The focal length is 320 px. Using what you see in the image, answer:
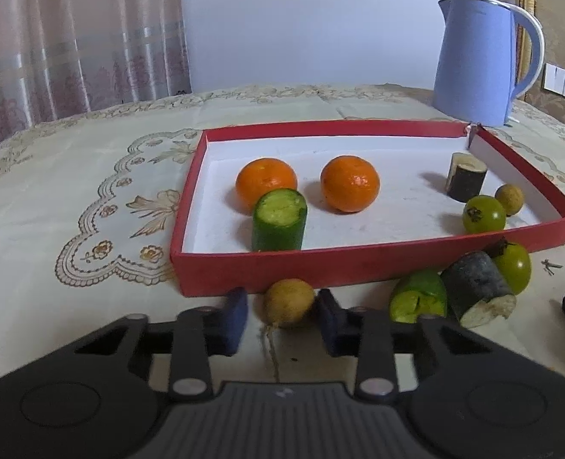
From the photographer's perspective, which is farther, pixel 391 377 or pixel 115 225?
pixel 115 225

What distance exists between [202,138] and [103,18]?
0.887 meters

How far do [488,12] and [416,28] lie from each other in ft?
2.134

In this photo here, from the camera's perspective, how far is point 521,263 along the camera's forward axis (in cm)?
15.3

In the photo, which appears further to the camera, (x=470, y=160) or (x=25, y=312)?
(x=470, y=160)

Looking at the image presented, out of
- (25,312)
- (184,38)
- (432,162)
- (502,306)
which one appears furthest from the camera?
(184,38)

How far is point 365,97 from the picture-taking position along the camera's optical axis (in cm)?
54.6

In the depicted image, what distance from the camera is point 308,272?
17.1cm

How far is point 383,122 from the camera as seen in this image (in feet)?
1.056

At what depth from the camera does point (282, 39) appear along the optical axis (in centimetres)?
104.1

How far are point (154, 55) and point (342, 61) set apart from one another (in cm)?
73.2

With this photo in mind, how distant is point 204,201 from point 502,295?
0.733 ft

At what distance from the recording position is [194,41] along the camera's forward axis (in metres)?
1.118

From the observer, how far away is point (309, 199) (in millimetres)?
256

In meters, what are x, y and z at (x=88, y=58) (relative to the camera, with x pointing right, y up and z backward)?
(-0.591, 0.512, -0.734)

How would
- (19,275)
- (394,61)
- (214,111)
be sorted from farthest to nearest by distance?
1. (394,61)
2. (214,111)
3. (19,275)

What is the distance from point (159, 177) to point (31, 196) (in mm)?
165

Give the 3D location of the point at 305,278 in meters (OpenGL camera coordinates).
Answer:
(0.013, -0.027, -0.173)

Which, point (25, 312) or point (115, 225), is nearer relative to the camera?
point (25, 312)

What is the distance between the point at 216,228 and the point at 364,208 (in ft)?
0.365

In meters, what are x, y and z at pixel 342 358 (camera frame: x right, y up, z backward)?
(0.030, -0.064, -0.146)

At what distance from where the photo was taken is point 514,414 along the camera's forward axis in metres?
0.043

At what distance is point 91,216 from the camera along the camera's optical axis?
24.7 cm
